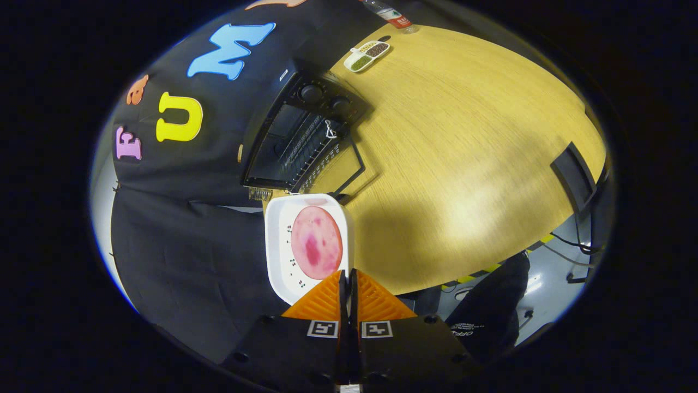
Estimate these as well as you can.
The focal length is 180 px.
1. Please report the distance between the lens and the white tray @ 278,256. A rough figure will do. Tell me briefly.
I'd say 213 millimeters.
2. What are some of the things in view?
Toaster oven, kitchen scale, foam letters, table, bottle, small divided dish
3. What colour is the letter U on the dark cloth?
Yellow
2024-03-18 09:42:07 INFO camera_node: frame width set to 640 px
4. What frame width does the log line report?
640 px
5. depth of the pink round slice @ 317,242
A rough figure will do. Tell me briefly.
Close to 170 millimeters.
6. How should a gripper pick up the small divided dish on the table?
Grip its rim gently and keep it level
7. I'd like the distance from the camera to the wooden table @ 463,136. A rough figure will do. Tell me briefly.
190 millimeters.
